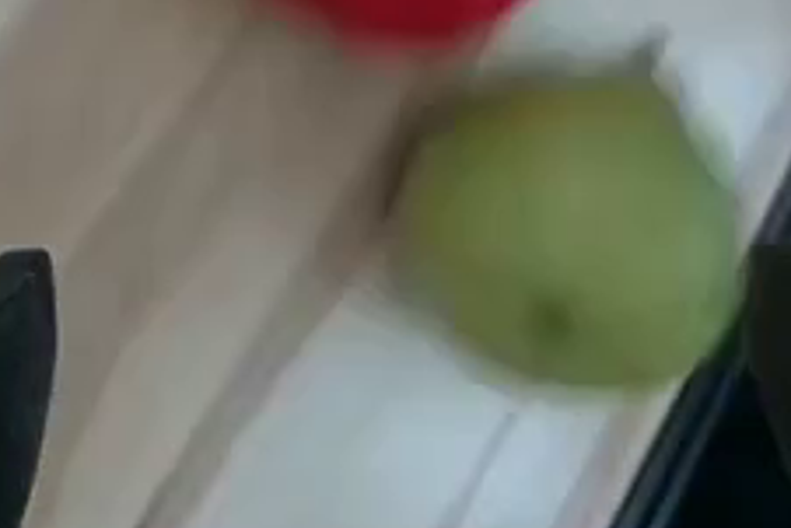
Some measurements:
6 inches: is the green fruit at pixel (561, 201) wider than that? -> No.
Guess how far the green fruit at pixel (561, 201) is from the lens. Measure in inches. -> 9.4
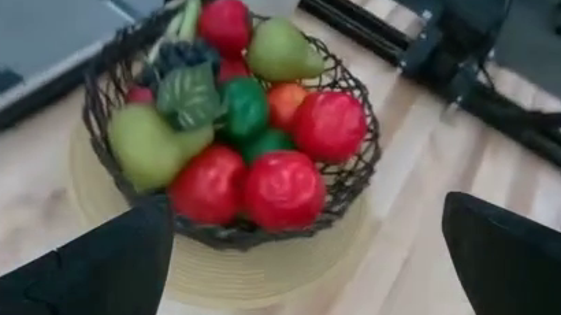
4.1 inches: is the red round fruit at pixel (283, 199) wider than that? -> No.
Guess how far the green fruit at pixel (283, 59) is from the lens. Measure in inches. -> 20.1
